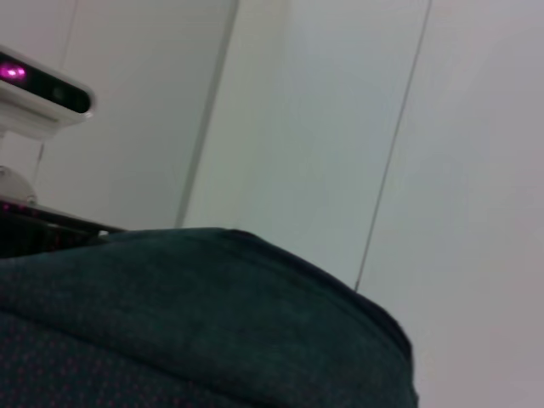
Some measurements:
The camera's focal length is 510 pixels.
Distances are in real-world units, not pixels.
> I'm wondering how far point (7,20) is from point (76,29).
0.15 metres
> Which is farther away in this picture, point (7,20) or point (359,113)?
Point (7,20)
> which is nearer, point (159,105) or point (242,204)
Point (242,204)
> Are the camera and point (67,28) separated by more than 2 metres? Yes or no?
No
> depth from camera for point (210,181)
1.23 metres
